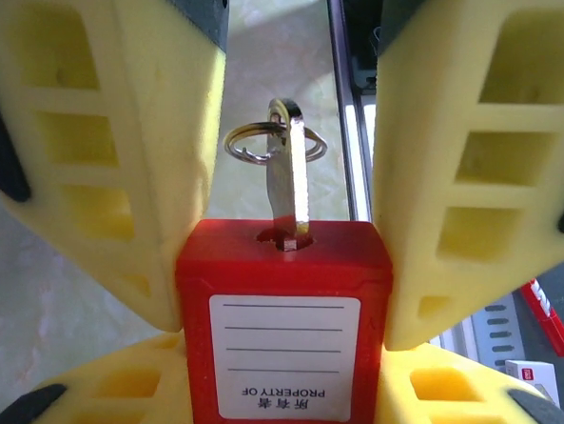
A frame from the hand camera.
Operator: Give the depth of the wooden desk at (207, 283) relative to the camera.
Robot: Not in this picture
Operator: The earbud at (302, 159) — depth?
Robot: Not visible
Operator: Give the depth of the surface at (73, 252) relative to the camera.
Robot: 0.061 m
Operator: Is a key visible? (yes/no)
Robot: Yes
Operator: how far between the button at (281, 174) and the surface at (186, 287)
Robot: No button in view
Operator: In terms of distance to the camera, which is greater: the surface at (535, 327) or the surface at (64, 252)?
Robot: The surface at (535, 327)
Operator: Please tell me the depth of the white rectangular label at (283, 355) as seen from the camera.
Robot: 0.069 m
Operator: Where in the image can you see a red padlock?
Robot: (283, 274)
